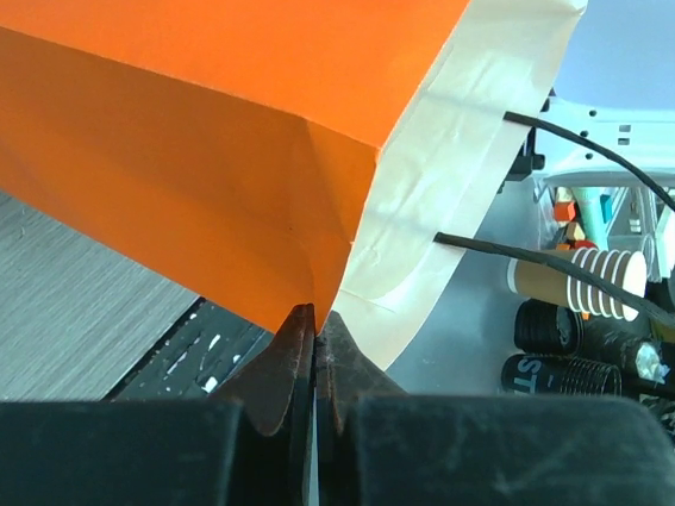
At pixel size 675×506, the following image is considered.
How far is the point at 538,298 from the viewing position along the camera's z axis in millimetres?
736

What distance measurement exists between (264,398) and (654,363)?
371.0 cm

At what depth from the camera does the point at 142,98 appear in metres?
0.11

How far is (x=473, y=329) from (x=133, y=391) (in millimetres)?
477

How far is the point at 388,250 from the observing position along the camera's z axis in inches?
8.16

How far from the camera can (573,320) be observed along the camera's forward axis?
30.65 inches

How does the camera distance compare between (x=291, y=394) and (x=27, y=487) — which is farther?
(x=291, y=394)

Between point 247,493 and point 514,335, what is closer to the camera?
point 247,493

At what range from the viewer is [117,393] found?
0.35 meters

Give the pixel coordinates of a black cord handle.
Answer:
[624, 163]

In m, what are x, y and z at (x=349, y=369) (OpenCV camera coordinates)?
(0.002, 0.021, 0.094)

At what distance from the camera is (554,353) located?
759 mm

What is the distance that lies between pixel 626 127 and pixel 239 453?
459 mm

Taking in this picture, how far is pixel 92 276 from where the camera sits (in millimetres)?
326

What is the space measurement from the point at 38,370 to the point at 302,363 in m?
0.28

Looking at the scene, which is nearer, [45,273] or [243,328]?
[45,273]

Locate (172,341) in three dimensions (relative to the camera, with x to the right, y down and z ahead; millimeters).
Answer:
(-121, 65, 373)

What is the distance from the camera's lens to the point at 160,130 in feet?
0.37
